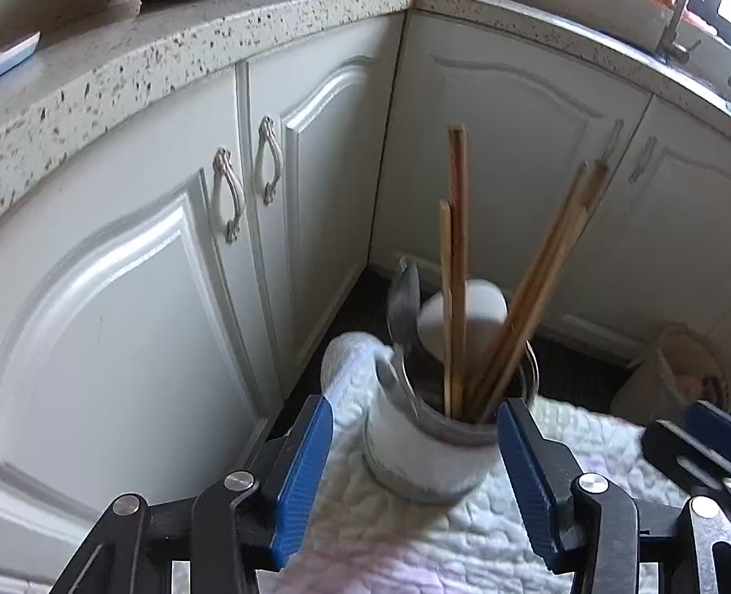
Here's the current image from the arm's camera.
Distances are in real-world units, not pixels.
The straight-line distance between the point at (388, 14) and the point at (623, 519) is 666mm.
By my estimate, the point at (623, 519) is 55mm from the camera.
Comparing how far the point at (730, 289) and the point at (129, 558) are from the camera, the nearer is the point at (129, 558).
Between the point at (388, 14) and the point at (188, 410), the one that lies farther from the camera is the point at (388, 14).
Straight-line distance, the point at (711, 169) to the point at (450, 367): 707mm.
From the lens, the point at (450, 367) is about 221mm away.
